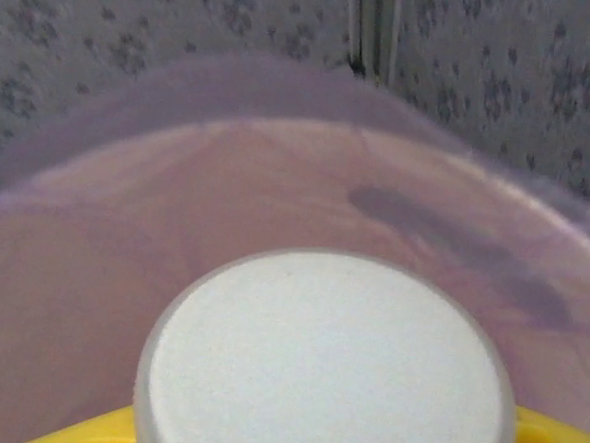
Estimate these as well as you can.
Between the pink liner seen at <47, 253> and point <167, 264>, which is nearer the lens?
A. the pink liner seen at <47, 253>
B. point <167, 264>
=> A
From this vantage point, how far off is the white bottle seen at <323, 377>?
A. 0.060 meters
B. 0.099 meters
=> A
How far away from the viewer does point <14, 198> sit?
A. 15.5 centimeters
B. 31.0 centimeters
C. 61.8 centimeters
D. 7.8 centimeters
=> A
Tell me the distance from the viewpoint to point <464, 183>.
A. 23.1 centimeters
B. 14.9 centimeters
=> B
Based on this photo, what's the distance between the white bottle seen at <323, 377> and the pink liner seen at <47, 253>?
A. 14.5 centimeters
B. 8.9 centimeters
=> A
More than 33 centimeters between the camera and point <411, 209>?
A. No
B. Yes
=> A
